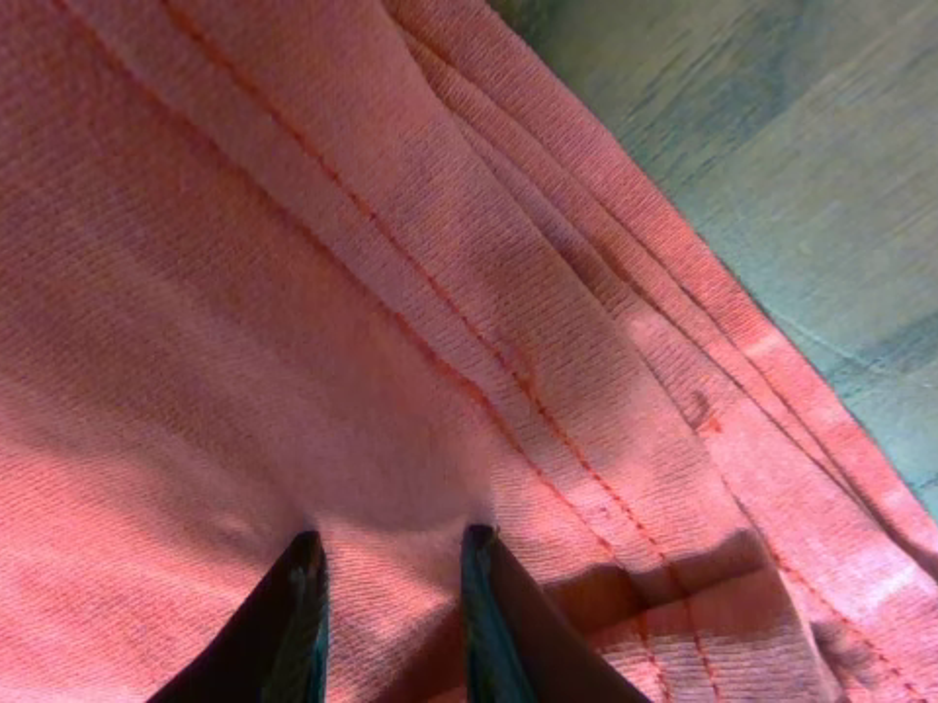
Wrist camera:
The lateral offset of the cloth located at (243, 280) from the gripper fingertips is 17 mm left.
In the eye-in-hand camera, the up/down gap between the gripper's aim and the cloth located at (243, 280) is 48 mm up.
